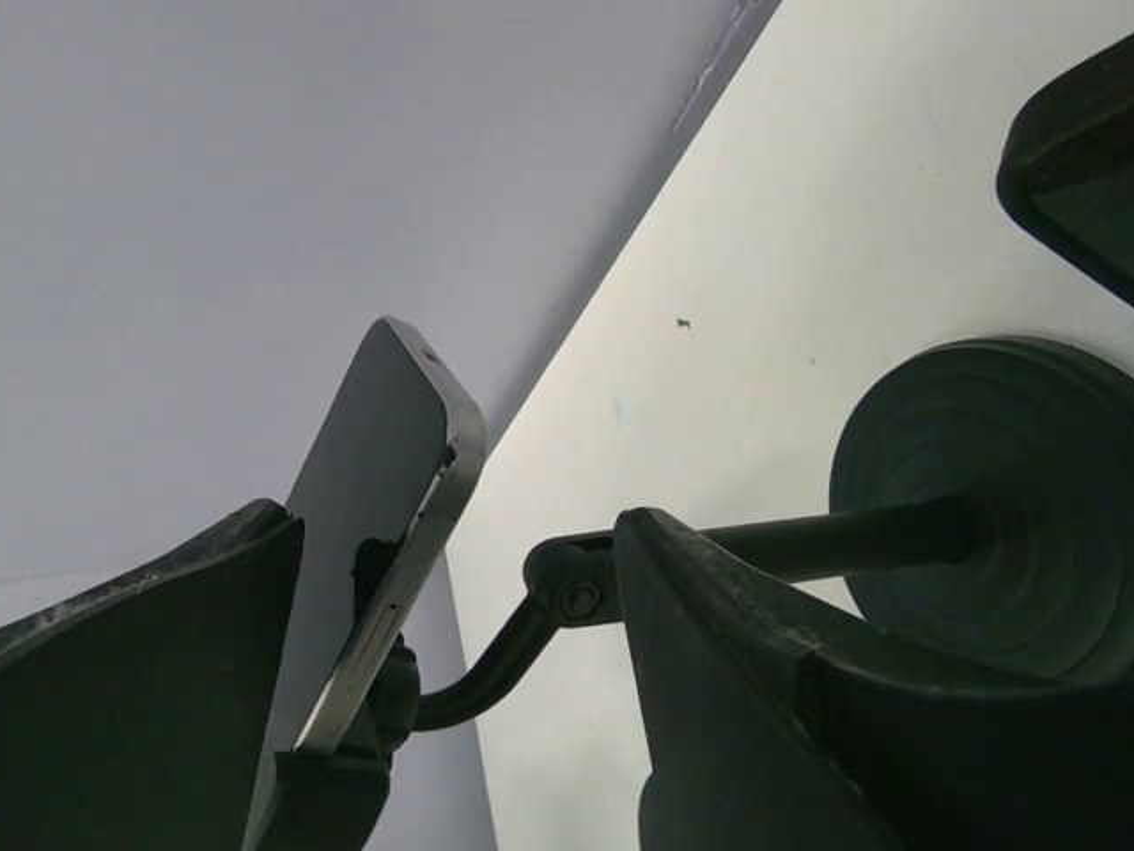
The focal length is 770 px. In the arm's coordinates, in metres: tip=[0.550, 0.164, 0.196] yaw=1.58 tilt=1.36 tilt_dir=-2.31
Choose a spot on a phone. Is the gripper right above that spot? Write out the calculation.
Phone: pixel (394, 465)
Where the gripper would land: (456, 515)
Offset right in the image ~ 0.003 m
Offset up in the image ~ 0.012 m
Image right, in the arm's axes = (cos(yaw), sin(yaw)) = (cos(1.58), sin(1.58)) = (-0.009, 1.000)
Image up, in the arm's axes = (-sin(yaw), cos(yaw)) = (-1.000, -0.009)
Move = offset right * image right + offset up * image up = 0.003 * (-0.009, 1.000) + 0.012 * (-1.000, -0.009) = (-0.012, 0.003) m
New position = tip + move = (0.550, 0.164) + (-0.012, 0.003) = (0.538, 0.167) m
Distance to move = sqrt((-0.012)**2 + 0.003**2) = 0.012 m
Lined up (within 0.02 m)? 0.012 < 0.02, so yes
